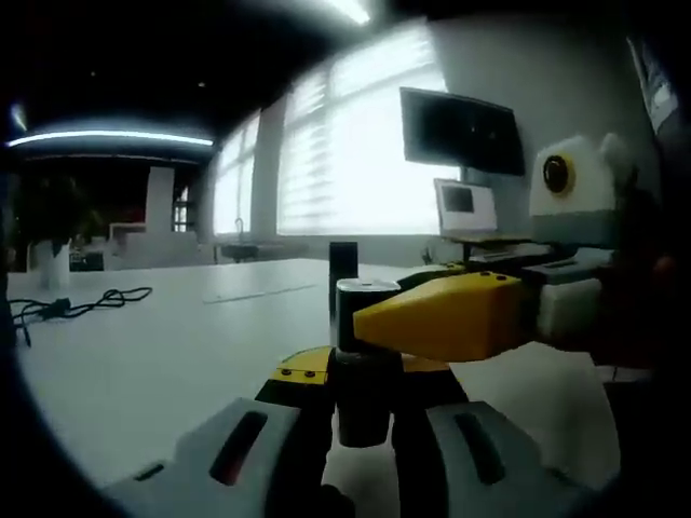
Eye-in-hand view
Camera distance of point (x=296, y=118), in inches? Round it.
The depth is 82 in.
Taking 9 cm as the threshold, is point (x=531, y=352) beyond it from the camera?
Yes
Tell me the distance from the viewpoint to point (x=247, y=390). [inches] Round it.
Depth: 6 in.
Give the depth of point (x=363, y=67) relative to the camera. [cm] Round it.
It's about 154 cm away.
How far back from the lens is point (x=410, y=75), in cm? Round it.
128 cm from the camera.
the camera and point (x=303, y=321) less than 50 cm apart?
Yes
